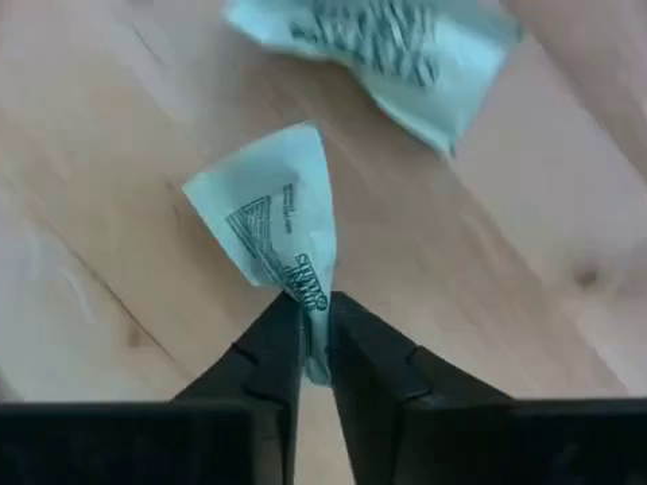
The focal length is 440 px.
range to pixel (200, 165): 10.7 centimetres.
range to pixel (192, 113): 10.4 centimetres.
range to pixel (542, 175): 11.0 centimetres.
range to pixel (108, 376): 12.0 centimetres.
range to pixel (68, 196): 10.8 centimetres.
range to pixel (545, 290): 11.6 centimetres.
